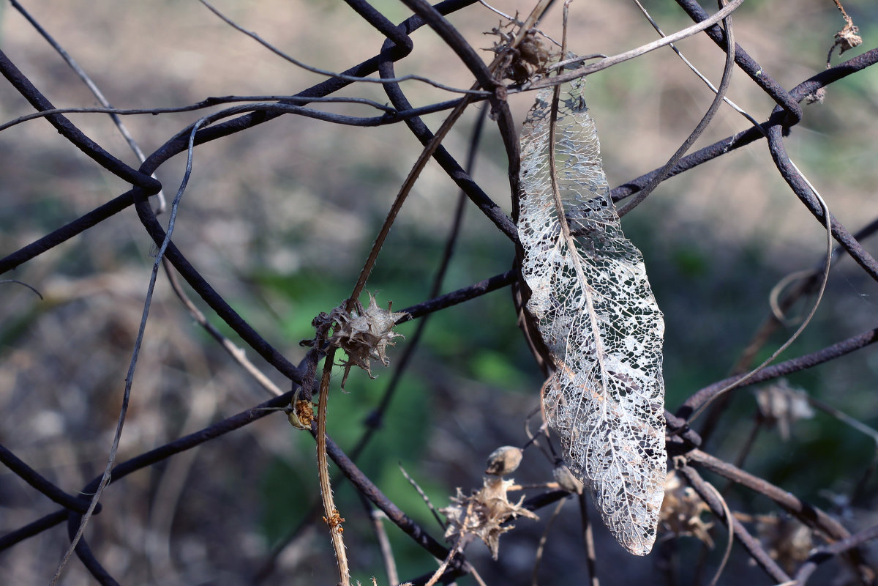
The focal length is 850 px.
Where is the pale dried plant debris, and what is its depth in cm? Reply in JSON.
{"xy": [592, 321], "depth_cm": 16.0}
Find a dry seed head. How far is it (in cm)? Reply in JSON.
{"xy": [364, 335], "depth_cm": 15.6}
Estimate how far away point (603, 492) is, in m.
0.156
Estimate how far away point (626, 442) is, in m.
0.155
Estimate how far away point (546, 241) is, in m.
0.161
